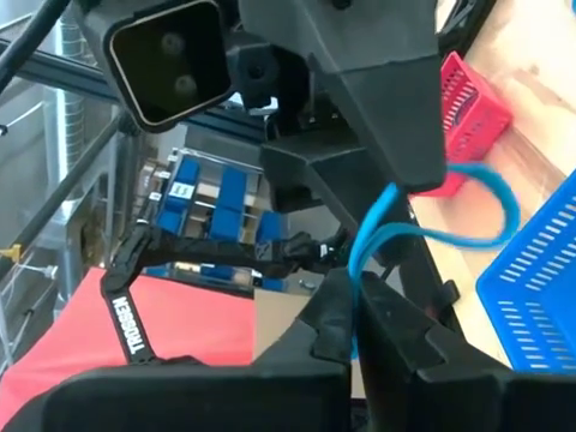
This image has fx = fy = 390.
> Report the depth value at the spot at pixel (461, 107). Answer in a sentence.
From the viewpoint of this photo, the spot at pixel (461, 107) is 48.1 centimetres away.
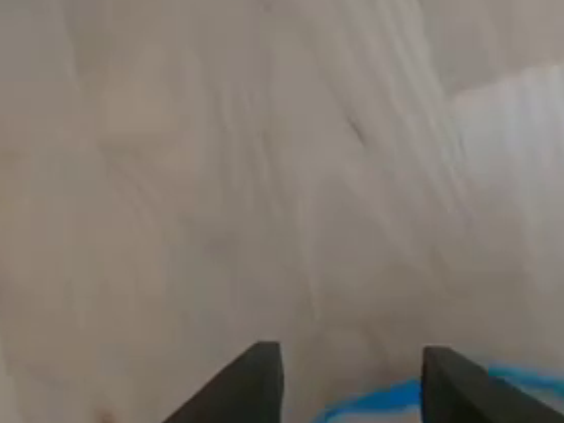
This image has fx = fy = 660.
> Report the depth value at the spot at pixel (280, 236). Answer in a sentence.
From the viewpoint of this photo, the spot at pixel (280, 236) is 17.2 centimetres away.
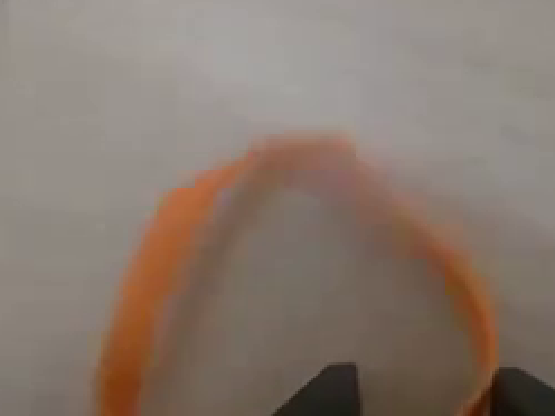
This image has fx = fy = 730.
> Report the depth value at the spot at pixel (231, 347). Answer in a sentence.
From the viewpoint of this photo, the spot at pixel (231, 347) is 11.4 centimetres away.
